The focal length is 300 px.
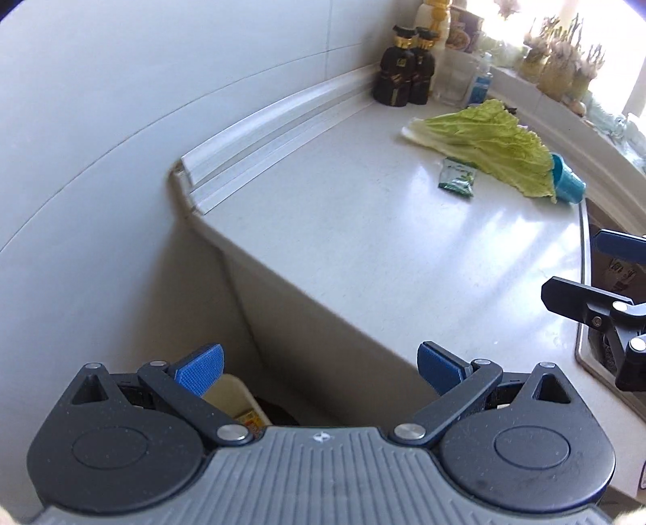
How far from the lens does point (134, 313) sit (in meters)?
0.28

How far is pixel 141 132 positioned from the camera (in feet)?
0.61

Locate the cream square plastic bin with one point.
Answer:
[234,394]

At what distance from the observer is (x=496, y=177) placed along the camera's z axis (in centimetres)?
35.0

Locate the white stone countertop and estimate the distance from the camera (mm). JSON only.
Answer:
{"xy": [363, 226], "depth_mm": 280}

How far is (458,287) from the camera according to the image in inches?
9.83

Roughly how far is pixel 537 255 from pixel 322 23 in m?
0.38

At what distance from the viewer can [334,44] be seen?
0.31 metres

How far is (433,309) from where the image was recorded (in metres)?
0.24

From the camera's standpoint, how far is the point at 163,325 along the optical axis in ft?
1.09

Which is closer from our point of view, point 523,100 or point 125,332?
point 125,332

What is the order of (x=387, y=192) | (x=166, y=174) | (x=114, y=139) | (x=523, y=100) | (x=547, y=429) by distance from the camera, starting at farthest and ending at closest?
(x=523, y=100) > (x=387, y=192) > (x=166, y=174) > (x=114, y=139) > (x=547, y=429)

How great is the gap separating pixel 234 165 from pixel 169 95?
0.11 m

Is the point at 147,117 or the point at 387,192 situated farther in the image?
the point at 387,192

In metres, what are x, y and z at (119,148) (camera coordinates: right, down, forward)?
(-0.158, -0.096, 0.178)

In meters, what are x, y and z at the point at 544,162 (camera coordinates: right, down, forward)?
(0.325, -0.158, 0.322)

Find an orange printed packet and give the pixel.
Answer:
(251,420)

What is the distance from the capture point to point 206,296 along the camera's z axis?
1.239 ft

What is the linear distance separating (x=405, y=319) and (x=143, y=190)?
0.25 metres

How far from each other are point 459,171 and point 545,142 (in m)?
0.31
